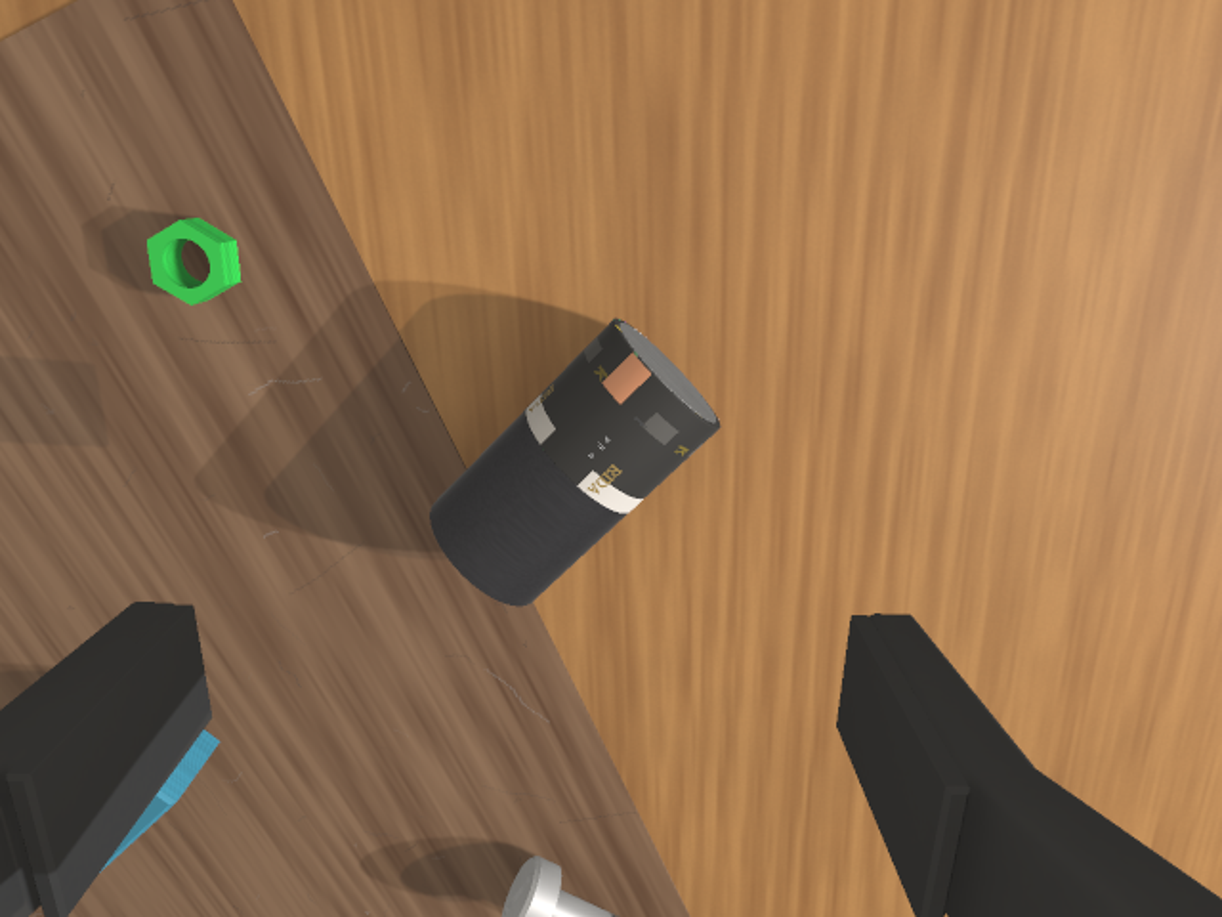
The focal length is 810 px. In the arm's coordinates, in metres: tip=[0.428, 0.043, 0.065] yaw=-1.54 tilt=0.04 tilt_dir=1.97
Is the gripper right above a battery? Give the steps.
Battery: pixel (571, 467)
Going straight down, the gripper lands at: (563, 491)
Error right in the picture ≈ 0.002 m
Error up in the picture ≈ 0.006 m
Picture right, in the arm's axes = (cos(yaw), sin(yaw)) = (cos(-1.54), sin(-1.54)) = (0.031, -1.000)
Picture up, in the arm's axes = (-sin(yaw), cos(yaw)) = (1.000, 0.031)
Move = error right × picture right + error up × picture up = 0.002 × (0.031, -1.000) + 0.006 × (1.000, 0.031) = (0.006, -0.002) m
Target = tip + move = (0.428, 0.043) + (0.006, -0.002) = (0.434, 0.041) m
Distance to move = √(0.006² + (-0.002)²) = 0.006 m
Lined up (within 0.02 m)? 0.006 < 0.02, so yes
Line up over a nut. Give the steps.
Nut: pixel (174, 268)
Going straight down, the gripper lands at: (563, 491)
Error right in the picture ≈ -0.091 m
Error up in the picture ≈ 0.040 m
Picture right, in the arm's axes = (cos(yaw), sin(yaw)) = (cos(-1.54), sin(-1.54)) = (0.031, -1.000)
Picture up, in the arm's axes = (-sin(yaw), cos(yaw)) = (1.000, 0.031)
Move = error right × picture right + error up × picture up = -0.091 × (0.031, -1.000) + 0.040 × (1.000, 0.031) = (0.037, 0.092) m
Target = tip + move = (0.428, 0.043) + (0.037, 0.092) = (0.465, 0.135) m
Distance to move = √(0.037² + 0.092²) = 0.099 m
Lined up to begin with (within 0.02 m)? 0.099 ≥ 0.02, so no
